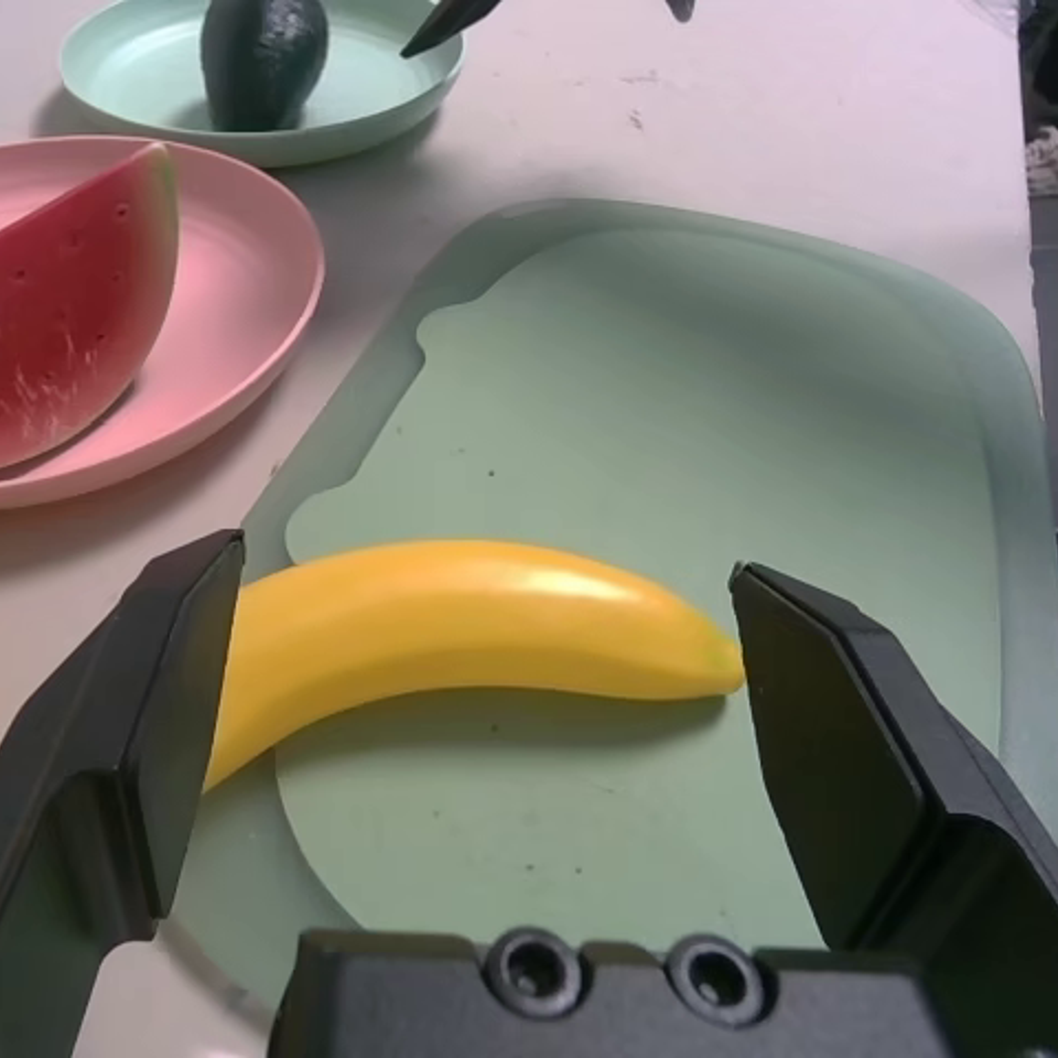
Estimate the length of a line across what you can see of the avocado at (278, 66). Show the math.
Actual span: about 5.3 cm
Edge pixels: (203, 66), (322, 66)
Span in the image = 322 - 203 = 119 px
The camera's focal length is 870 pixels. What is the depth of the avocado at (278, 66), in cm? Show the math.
Distance from the camera = focal length * actual span / span in the image = 870 * 5.3 / 119 = 38.7 cm
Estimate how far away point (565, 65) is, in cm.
46.8
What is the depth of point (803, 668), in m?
0.103
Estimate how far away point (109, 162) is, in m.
0.351
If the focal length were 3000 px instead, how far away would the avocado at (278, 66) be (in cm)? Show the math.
Distance from the camera = focal length * actual span / span in the image = 3000 * 5.3 / 119 = 133.6 cm
